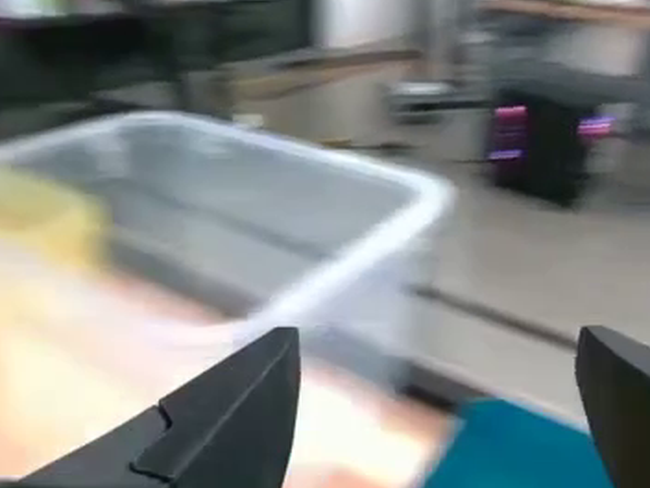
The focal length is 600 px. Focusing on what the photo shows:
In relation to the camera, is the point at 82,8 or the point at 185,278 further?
the point at 82,8

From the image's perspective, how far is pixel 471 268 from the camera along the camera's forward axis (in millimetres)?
2165

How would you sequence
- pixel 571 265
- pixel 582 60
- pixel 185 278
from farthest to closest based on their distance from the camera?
pixel 582 60, pixel 571 265, pixel 185 278

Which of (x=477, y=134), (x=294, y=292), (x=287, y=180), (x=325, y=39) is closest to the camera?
(x=294, y=292)

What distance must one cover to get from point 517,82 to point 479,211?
23.92 inches

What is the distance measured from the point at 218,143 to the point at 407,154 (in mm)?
2806

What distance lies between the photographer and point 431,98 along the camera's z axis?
3586 millimetres

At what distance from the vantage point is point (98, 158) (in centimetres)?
41.5

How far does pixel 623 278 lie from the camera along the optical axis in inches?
81.75

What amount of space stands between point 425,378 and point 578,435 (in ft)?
0.41

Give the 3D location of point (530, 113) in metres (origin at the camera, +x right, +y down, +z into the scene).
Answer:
(0.909, -0.575, 2.553)

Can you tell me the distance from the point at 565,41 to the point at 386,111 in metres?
1.17

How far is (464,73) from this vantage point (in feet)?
11.84

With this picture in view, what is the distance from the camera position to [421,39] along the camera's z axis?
3804 millimetres

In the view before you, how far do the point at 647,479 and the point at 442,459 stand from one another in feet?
0.64

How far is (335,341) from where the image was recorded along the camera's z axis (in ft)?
0.91

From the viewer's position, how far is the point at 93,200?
0.42 meters

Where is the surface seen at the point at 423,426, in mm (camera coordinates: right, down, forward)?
(62, 113, 365)

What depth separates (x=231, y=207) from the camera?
1.409 ft

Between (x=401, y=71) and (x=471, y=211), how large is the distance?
86.58 inches

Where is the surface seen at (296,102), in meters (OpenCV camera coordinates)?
(-0.176, -0.921, 3.947)

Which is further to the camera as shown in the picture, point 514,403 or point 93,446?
point 514,403

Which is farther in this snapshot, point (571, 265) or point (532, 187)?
point (532, 187)
